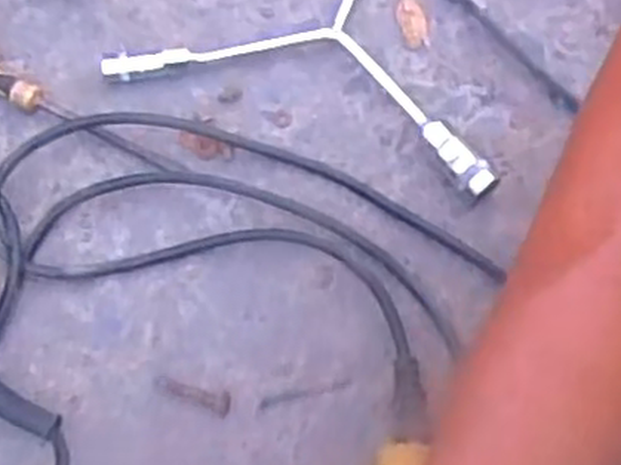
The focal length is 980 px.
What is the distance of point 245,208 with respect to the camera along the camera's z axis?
0.534 meters

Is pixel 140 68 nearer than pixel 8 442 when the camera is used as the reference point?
No

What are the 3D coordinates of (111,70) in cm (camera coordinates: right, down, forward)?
(-11.5, -9.4, 56.3)

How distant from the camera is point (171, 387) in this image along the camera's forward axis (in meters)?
0.504

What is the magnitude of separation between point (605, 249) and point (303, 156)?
29.3 centimetres

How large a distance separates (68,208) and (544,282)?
322 mm

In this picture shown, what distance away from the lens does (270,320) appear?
1.699 feet

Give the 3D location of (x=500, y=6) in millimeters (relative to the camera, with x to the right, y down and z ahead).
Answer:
(118, -141, 599)

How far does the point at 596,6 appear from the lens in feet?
1.968

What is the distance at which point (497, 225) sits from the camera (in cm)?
53.5

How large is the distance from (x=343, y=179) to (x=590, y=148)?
0.872ft

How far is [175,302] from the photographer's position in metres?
0.517

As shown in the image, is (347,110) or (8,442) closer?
(8,442)

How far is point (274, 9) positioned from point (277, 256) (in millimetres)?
167

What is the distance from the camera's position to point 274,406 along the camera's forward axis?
503 millimetres

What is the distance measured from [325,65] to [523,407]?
1.133 feet

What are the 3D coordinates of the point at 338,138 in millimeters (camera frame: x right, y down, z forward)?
(16, -54, 559)

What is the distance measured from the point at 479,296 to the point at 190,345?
6.05 inches

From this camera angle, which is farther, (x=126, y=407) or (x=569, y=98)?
(x=569, y=98)

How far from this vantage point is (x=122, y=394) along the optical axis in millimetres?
501

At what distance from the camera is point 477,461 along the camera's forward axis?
266 millimetres
